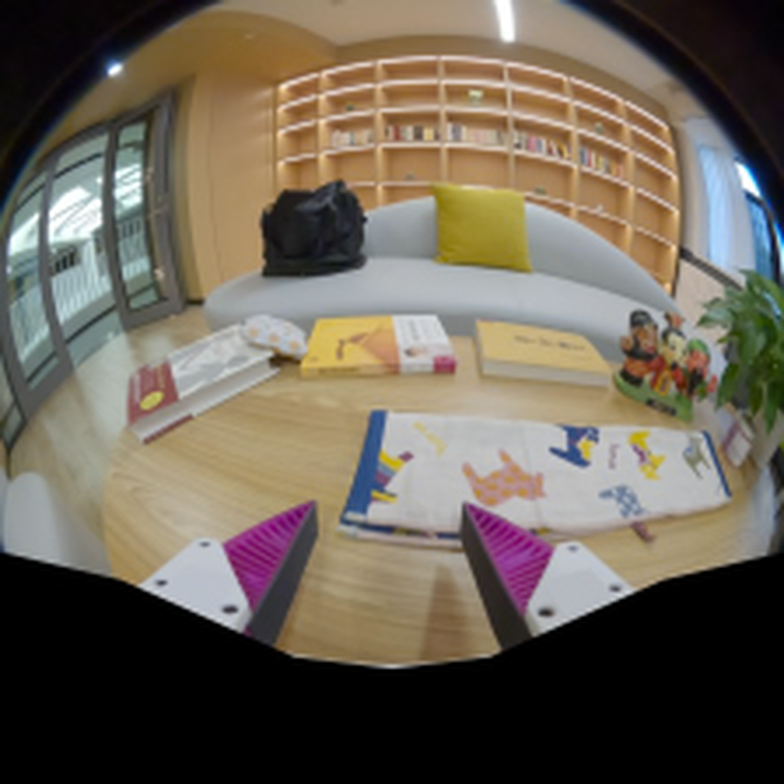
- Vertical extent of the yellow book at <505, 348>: 2.7 centimetres
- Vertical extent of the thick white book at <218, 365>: 4.3 centimetres
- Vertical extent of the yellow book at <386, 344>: 2.3 centimetres
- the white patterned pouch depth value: 37.7 centimetres
